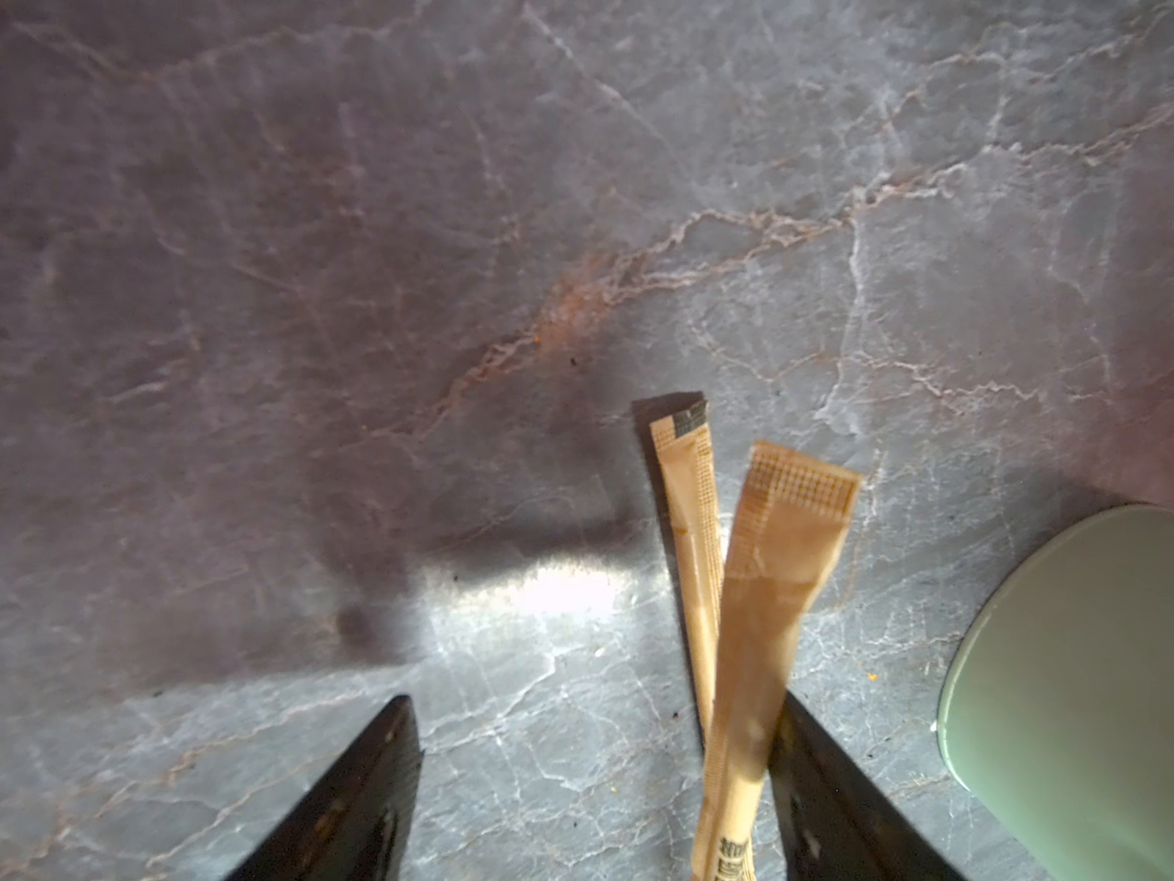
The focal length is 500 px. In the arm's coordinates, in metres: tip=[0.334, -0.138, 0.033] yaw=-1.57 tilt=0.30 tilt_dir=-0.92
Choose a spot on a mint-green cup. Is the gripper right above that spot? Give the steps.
Mint-green cup: at (1121, 702)
Where the gripper would land: (569, 642)
Error right in the image: about 0.125 m
Error up in the image: about -0.014 m
Image right, in the arm's axes = (cos(yaw), sin(yaw)) = (cos(-1.57), sin(-1.57)) = (0.001, -1.000)
Image up, in the arm's axes = (-sin(yaw), cos(yaw)) = (1.000, 0.001)
Move = error right * image right + error up * image up = 0.125 * (0.001, -1.000) + (-0.014) * (1.000, 0.001) = (-0.014, -0.125) m
Goal = tip + move = (0.334, -0.138) + (-0.014, -0.125) = (0.320, -0.263) m
Length of the move = sqrt((-0.014)^2 + (-0.125)^2) = 0.126 m
Lined up (within 0.02 m)? 0.126 >= 0.02, so no
